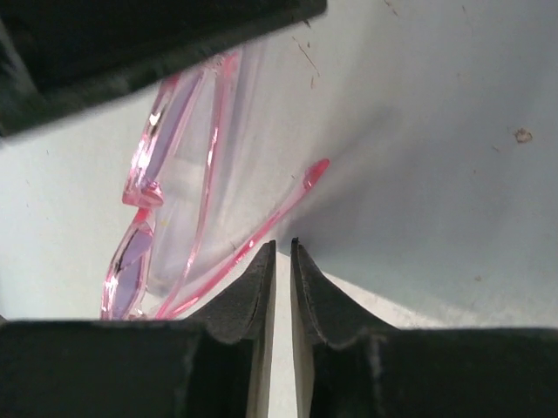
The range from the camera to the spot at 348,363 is 4.0 cm.
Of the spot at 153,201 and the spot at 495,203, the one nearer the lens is the spot at 495,203.
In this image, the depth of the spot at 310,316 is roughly 7.9 cm.
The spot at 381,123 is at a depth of 12.1 cm.
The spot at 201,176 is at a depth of 16.4 cm.
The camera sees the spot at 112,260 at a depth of 21.6 cm.
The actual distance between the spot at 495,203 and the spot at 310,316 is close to 7.2 cm.
